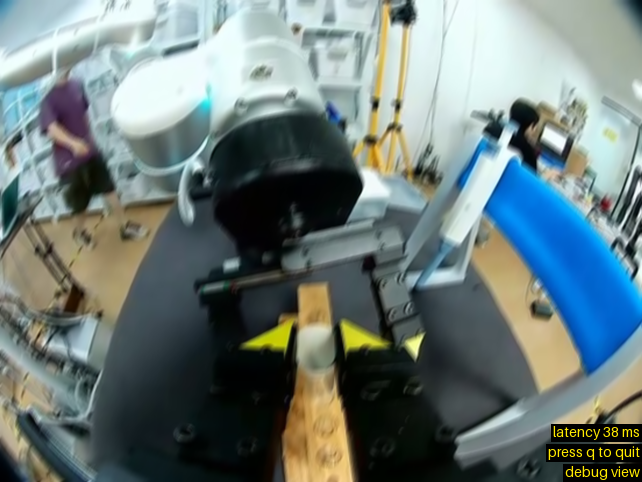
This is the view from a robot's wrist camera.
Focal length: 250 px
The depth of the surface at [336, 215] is 12.1 centimeters.
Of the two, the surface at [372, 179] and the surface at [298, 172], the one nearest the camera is the surface at [298, 172].
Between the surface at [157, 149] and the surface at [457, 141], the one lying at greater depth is the surface at [457, 141].
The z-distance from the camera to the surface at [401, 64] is 144.1 centimeters.
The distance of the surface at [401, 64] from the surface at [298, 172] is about 199.5 centimeters.
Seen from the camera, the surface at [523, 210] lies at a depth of 17.0 centimeters.
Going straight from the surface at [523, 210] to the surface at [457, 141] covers 278.2 centimeters.
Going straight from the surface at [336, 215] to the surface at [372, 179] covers 45.9 centimeters.
